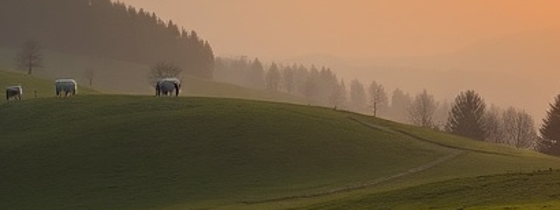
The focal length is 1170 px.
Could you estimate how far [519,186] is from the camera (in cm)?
7806

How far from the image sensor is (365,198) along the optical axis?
3151 inches

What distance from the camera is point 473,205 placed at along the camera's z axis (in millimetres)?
69145

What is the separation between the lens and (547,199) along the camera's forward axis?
2750 inches

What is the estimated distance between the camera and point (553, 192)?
240 ft

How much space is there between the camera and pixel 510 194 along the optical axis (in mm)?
73984

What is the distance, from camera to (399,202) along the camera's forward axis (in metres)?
74.8
